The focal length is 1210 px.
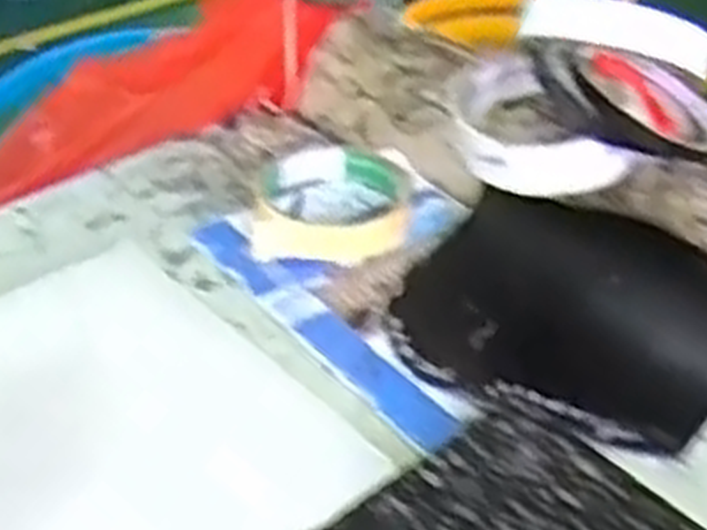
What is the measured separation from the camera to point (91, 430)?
0.520 metres

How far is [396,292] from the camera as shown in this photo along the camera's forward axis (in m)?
0.617

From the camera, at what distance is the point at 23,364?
0.535 metres

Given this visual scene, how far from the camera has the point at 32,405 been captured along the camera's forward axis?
20.59 inches

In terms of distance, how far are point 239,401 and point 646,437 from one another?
0.181 meters

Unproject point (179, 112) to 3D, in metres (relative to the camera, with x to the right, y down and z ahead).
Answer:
(-0.112, -0.099, 0.776)

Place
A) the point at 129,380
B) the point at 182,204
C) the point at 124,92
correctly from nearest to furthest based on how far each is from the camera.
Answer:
the point at 129,380
the point at 182,204
the point at 124,92

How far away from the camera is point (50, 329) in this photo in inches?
21.79

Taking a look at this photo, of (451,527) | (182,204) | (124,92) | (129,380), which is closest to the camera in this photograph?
(451,527)

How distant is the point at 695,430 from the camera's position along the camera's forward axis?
0.553 metres

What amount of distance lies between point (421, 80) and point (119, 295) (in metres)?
0.220

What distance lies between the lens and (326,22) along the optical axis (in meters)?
0.717

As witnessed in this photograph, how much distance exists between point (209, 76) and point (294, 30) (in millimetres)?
75

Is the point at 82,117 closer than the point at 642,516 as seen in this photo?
No

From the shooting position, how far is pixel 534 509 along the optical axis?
482mm

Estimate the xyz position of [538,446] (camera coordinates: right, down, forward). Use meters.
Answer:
(0.076, 0.074, 0.506)

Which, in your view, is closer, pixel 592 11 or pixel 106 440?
pixel 106 440

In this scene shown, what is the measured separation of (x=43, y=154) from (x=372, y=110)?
0.260 m

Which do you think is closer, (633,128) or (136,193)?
(633,128)

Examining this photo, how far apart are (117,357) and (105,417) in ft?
0.112

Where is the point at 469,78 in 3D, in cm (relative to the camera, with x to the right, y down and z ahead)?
(5.8, -9.4, 60.9)

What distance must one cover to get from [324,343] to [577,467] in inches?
5.75

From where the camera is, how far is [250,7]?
74.2cm
